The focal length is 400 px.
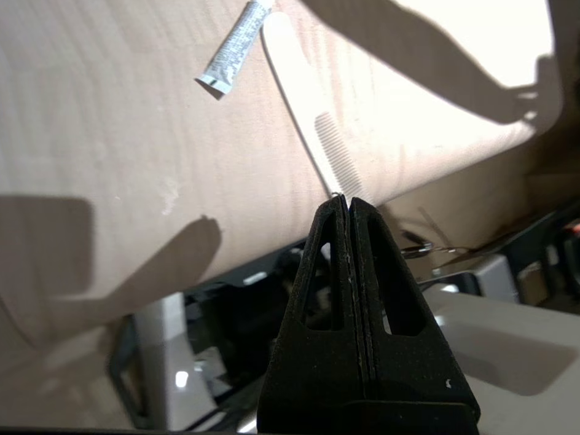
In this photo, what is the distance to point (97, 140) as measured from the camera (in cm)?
19.6

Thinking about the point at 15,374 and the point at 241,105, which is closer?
the point at 241,105

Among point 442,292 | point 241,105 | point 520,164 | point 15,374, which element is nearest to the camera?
point 241,105

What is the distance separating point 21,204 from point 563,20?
185.5 centimetres

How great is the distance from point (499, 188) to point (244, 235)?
1392 millimetres

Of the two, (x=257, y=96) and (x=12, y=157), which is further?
(x=257, y=96)

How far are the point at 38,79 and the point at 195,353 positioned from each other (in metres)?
0.666

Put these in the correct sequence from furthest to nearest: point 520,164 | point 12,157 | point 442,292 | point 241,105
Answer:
1. point 520,164
2. point 442,292
3. point 241,105
4. point 12,157

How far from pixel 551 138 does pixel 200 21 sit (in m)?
1.652

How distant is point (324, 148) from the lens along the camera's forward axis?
249 millimetres

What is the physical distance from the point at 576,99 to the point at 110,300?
1.850 metres

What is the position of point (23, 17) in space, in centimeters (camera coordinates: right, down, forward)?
(-11.8, -8.9, 18.2)

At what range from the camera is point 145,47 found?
0.670 ft

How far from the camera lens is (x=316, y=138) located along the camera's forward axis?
0.806ft

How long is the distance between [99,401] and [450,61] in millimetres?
1014

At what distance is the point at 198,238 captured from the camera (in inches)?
8.67

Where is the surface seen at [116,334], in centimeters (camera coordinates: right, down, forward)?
(-30.9, 21.0, 72.2)

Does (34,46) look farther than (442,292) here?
No

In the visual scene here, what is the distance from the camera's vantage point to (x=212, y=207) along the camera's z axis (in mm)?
222

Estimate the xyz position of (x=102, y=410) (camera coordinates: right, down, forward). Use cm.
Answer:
(-43.8, 45.2, 93.9)

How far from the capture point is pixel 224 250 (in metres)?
0.230

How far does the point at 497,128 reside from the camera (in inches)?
12.97

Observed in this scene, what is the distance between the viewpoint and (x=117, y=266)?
7.98 inches
